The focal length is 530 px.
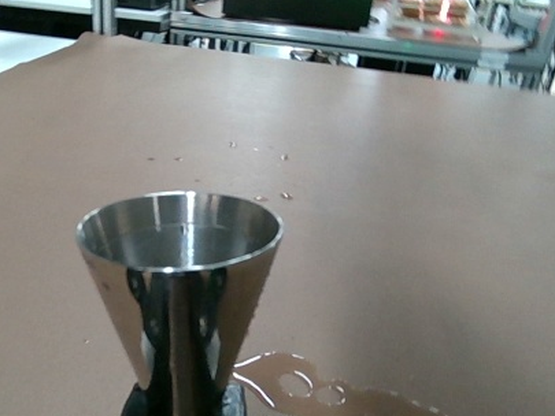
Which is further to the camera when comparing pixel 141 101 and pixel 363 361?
pixel 141 101

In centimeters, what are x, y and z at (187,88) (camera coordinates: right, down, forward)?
(-14.9, -19.5, 86.7)

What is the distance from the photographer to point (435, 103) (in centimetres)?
97.1

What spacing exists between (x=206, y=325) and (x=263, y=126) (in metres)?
0.634

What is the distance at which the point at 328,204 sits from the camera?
1.732ft

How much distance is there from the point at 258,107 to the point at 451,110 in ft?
1.138

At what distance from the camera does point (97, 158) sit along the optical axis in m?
0.562

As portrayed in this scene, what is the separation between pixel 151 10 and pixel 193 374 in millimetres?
1856

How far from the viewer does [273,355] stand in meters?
0.320

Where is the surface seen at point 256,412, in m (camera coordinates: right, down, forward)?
(-0.011, 0.108, 0.276)

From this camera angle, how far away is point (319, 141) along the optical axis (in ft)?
2.309

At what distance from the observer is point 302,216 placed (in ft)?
1.633

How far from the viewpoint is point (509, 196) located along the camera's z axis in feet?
2.009

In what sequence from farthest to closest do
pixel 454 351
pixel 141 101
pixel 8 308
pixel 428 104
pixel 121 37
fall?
1. pixel 121 37
2. pixel 428 104
3. pixel 141 101
4. pixel 454 351
5. pixel 8 308

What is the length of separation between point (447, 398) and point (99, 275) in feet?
0.849

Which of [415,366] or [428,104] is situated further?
[428,104]

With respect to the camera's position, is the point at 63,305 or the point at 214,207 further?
the point at 63,305

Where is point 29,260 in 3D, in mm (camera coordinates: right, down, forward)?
(-182, 38, 370)

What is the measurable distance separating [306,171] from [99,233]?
48.6 cm

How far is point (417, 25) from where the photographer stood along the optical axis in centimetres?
193.3

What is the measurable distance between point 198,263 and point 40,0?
1894mm

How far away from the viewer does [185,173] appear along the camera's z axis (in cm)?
55.5

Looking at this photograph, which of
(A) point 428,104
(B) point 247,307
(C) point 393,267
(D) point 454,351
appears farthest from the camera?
(A) point 428,104
